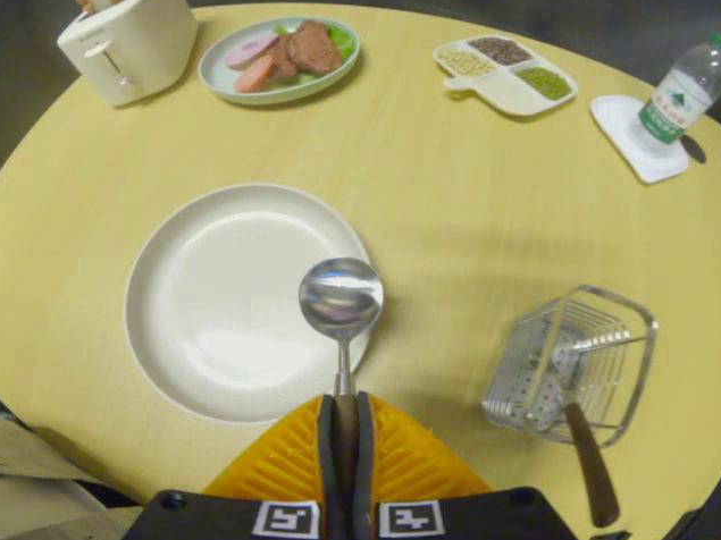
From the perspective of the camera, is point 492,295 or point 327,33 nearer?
point 492,295

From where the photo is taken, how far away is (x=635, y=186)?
0.328m

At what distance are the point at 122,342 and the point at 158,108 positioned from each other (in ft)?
1.171

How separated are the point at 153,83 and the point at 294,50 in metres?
0.204

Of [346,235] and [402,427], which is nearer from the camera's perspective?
[402,427]

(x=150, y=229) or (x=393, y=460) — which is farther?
(x=150, y=229)

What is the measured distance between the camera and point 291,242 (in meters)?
0.320

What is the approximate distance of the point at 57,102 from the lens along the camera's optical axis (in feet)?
1.522

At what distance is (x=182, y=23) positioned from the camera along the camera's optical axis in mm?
393

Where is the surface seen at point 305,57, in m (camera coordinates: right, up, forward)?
(-0.064, 0.297, 0.380)

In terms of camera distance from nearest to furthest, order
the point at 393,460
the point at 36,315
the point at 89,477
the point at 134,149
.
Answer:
the point at 393,460 < the point at 89,477 < the point at 36,315 < the point at 134,149

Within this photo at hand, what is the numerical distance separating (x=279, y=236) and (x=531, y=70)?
39.9 centimetres

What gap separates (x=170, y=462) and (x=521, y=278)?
371 millimetres

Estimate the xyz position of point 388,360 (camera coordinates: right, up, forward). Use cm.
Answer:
(2.3, -8.4, 29.3)

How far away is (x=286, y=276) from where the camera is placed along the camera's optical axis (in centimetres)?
31.1

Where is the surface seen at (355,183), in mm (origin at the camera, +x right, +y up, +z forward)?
(-4, 96, 349)

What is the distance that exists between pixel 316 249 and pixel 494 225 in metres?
0.164

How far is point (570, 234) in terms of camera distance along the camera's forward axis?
31.6cm

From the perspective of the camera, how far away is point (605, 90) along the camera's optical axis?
0.383 meters

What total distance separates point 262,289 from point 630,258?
0.357 m

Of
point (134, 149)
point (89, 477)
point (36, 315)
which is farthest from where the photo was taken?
point (134, 149)

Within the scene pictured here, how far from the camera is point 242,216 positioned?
330mm

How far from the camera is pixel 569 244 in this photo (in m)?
0.313
